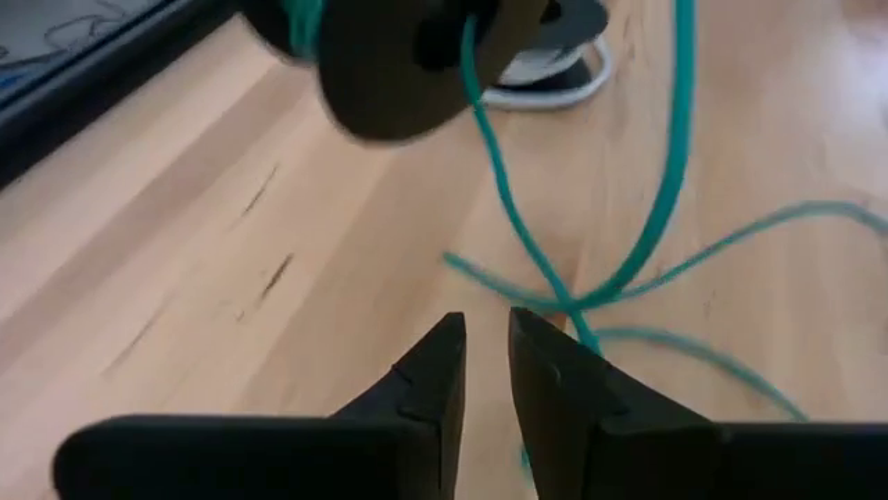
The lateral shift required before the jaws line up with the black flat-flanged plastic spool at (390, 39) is 2.0 cm to the left.
